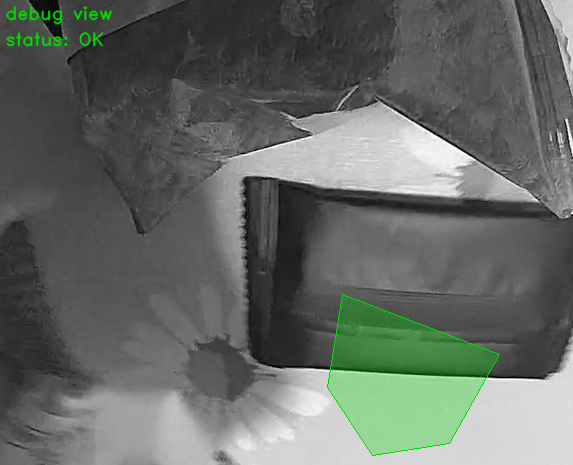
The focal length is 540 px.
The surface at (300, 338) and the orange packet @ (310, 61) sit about ten centimetres from each other.
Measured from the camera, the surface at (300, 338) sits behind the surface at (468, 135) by eight centimetres.
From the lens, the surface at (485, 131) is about seven centimetres away.
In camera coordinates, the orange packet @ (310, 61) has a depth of seven centimetres.
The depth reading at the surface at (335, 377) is sixteen centimetres.
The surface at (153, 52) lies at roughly eight centimetres from the camera.
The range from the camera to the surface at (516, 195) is thirteen centimetres.
